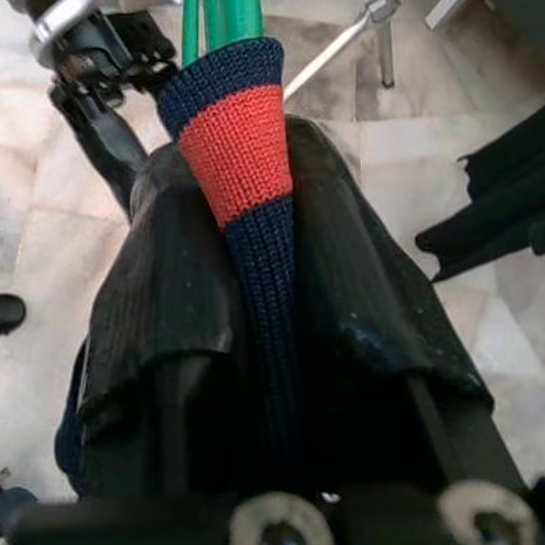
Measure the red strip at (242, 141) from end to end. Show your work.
Actual span ≈ 1.2 cm
Edge pixels: (222, 101), (272, 199)
Span in pixels = √((272 − 222)² + (199 − 101)²) = 110 px
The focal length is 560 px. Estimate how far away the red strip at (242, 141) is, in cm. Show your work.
Depth = focal length × actual span / span in pixels = 560 × 1.2 / 110 = 6.1 cm
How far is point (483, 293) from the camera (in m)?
1.081
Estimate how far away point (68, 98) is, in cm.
26.6
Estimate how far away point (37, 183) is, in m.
1.008
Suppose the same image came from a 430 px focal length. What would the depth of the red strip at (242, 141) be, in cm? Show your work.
Depth = focal length × actual span / span in pixels = 430 × 1.2 / 110 = 4.7 cm
